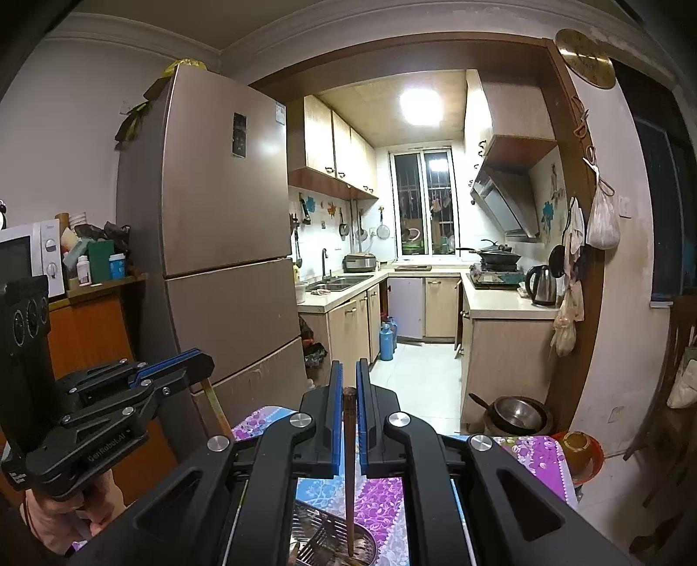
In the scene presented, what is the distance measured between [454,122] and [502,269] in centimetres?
159.7

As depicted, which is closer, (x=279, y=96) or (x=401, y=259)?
(x=279, y=96)

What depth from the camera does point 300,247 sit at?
7.298ft

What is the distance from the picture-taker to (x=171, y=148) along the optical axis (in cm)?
53.6

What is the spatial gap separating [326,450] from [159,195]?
0.758 metres

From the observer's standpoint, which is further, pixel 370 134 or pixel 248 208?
pixel 370 134

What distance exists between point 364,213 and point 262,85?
7.125ft

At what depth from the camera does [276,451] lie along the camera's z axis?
6.4 centimetres

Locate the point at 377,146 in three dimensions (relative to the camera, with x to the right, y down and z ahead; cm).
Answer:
(37.2, -181.9, 288.4)

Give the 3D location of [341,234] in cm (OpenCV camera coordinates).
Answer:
(-6.6, -69.1, 294.5)

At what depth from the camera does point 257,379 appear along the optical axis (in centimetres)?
88.5

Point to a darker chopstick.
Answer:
(349, 469)

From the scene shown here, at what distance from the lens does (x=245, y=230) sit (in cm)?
82.3

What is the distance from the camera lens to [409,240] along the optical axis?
10.413 ft

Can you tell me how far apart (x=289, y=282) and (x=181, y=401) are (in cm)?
61.2

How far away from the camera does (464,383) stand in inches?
56.09

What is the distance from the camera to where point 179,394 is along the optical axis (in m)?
0.706

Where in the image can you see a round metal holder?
(363, 546)

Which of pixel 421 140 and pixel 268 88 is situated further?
pixel 421 140
